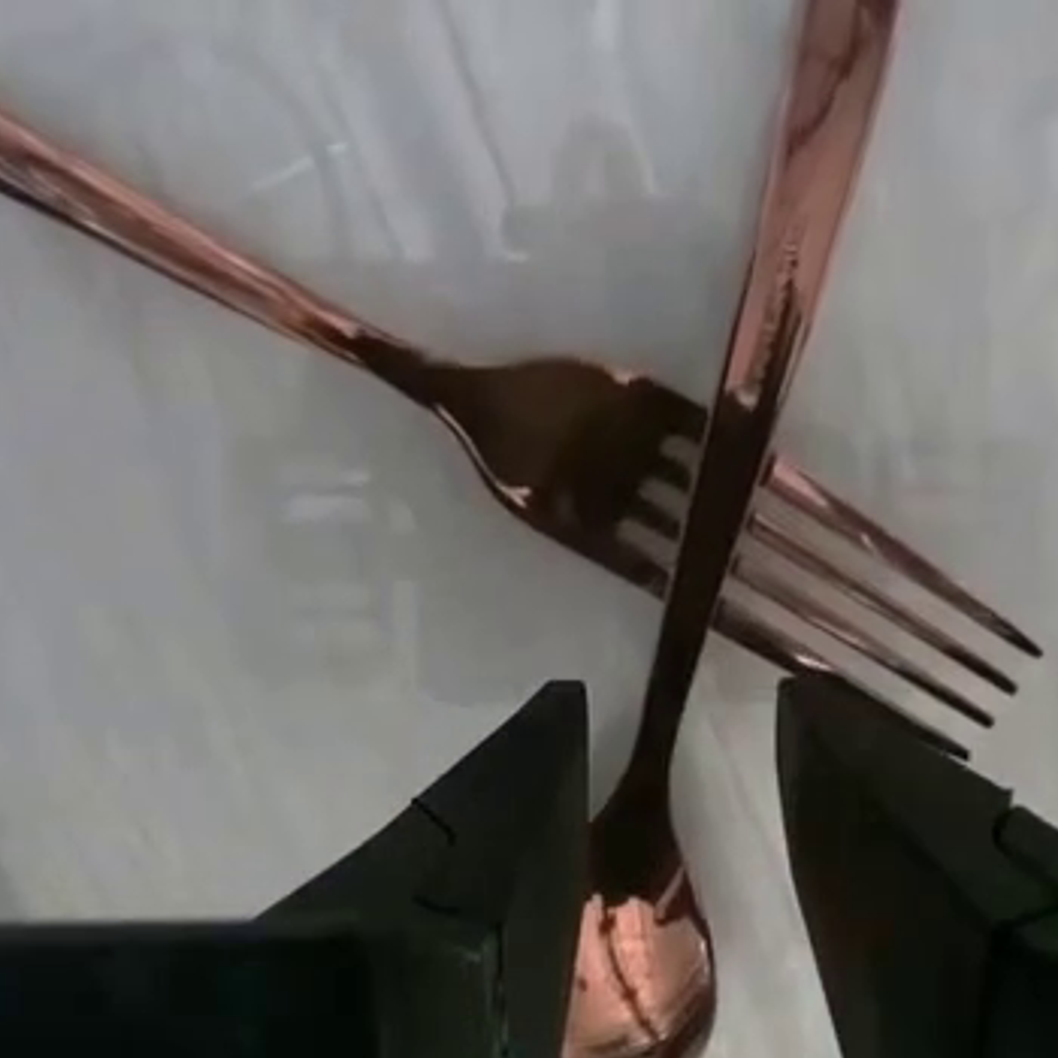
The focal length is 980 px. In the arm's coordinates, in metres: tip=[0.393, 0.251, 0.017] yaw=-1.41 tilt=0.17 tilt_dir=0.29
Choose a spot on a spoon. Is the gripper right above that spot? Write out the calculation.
Spoon: at (702, 545)
Going straight down, the gripper lands at: (696, 684)
Gap right in the image ≈ 0.001 m
Gap up in the image ≈ 0.018 m
Image right, in the arm's axes = (cos(yaw), sin(yaw)) = (cos(-1.41), sin(-1.41)) = (0.160, -0.987)
Image up, in the arm's axes = (-sin(yaw), cos(yaw)) = (0.987, 0.160)
Move = gap right × image right + gap up × image up = 0.001 × (0.160, -0.987) + 0.018 × (0.987, 0.160) = (0.018, 0.002) m
New position = tip + move = (0.393, 0.251) + (0.018, 0.002) = (0.411, 0.253) m
Distance to move = √(0.018² + 0.002²) = 0.018 m
Lined up (within 0.02 m)? 0.018 < 0.02, so yes
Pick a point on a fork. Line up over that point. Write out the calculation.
Fork: at (548, 427)
Going straight down, the gripper lands at: (696, 684)
Gap right in the image ≈ -0.018 m
Gap up in the image ≈ 0.032 m
Image right, in the arm's axes = (cos(yaw), sin(yaw)) = (cos(-1.41), sin(-1.41)) = (0.160, -0.987)
Image up, in the arm's axes = (-sin(yaw), cos(yaw)) = (0.987, 0.160)
Move = gap right × image right + gap up × image up = -0.018 × (0.160, -0.987) + 0.032 × (0.987, 0.160) = (0.029, 0.023) m
New position = tip + move = (0.393, 0.251) + (0.029, 0.023) = (0.422, 0.274) m
Distance to move = √(0.029² + 0.023²) = 0.037 m
Lined up already (within 0.02 m)? 0.037 ≥ 0.02, so no
